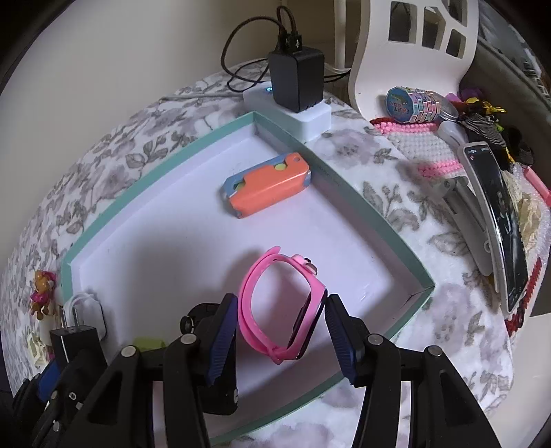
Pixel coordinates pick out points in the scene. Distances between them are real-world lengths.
* **distance from the point at (x=219, y=162) to the point at (x=205, y=401):** 8 inches.
* **measured depth of the point at (x=403, y=285):** 6 inches.
* **the point at (x=216, y=221) vs the point at (x=399, y=361) closest:** The point at (x=399, y=361).
* **true distance the point at (x=424, y=269) to the point at (x=216, y=221):** 7 inches.
* **range to the point at (x=219, y=162):** 8 inches.
